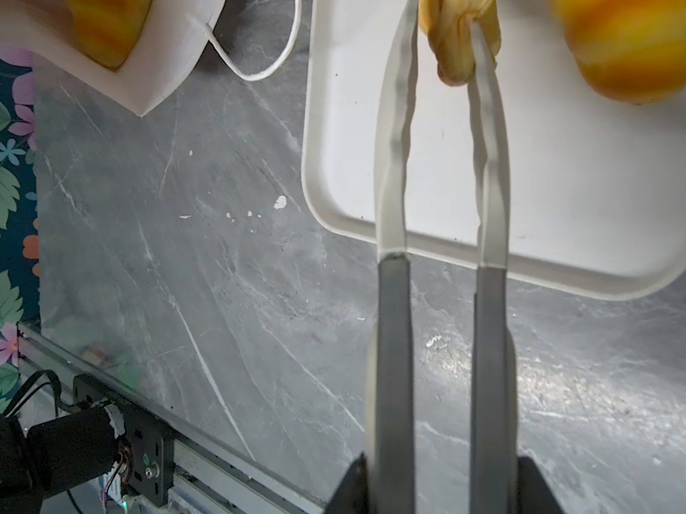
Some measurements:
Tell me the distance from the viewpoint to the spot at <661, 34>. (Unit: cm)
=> 12
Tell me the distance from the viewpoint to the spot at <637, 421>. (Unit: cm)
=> 16
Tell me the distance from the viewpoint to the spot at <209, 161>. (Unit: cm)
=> 37
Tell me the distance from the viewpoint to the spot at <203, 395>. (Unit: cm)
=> 41
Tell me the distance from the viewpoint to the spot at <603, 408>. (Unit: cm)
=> 17
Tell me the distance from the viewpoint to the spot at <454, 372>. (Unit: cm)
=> 22
